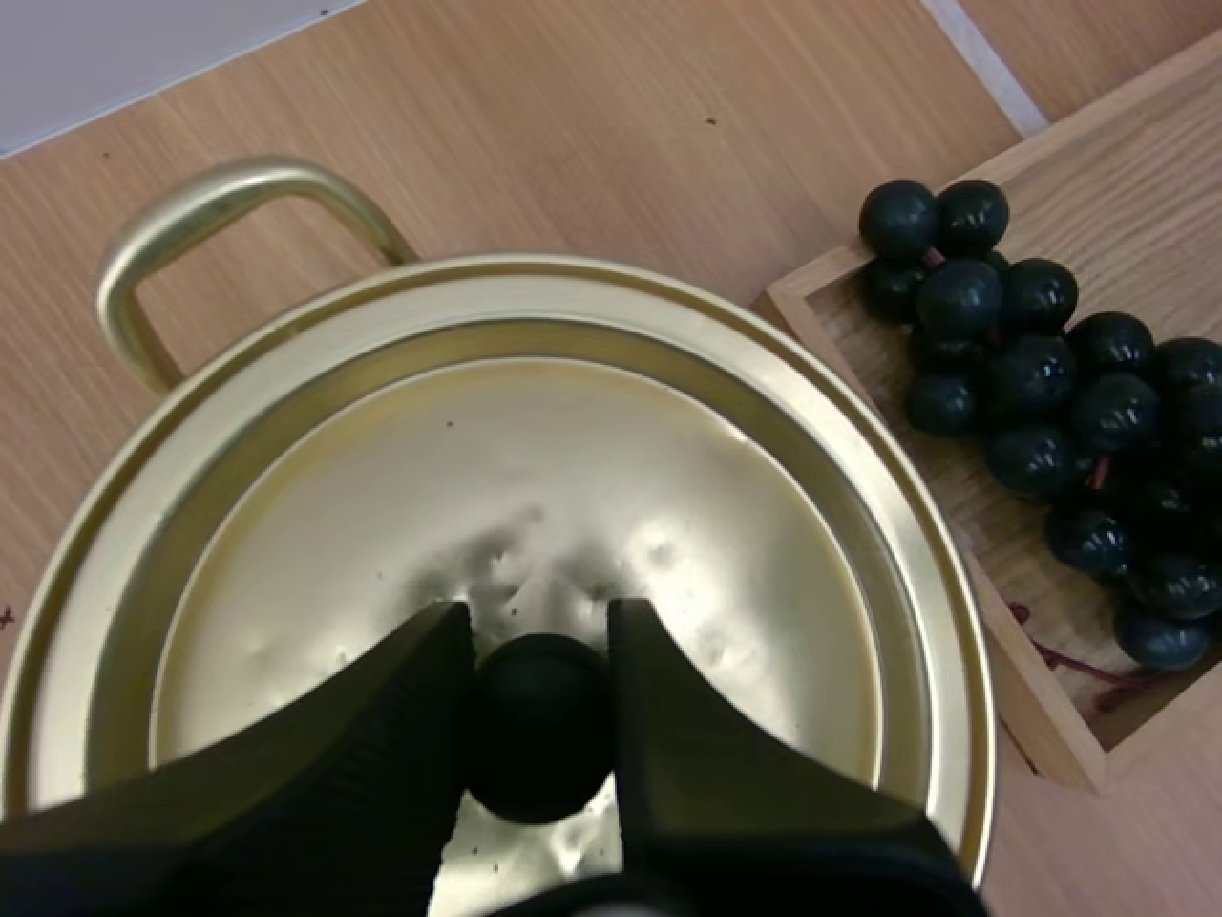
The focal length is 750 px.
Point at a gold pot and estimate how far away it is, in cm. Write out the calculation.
Pixel: (531, 438)
Edge pixels: (98, 483), (952, 541)
Size in the image = √((952 − 98)² + (541 − 483)²) = 856 px
Actual size ≈ 15.6 cm
Distance = focal length × actual size / size in the image = 750 × 15.6 / 856 = 13.7 cm
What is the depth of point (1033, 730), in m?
0.203
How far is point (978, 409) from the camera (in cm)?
19.5
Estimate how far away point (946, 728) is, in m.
0.141
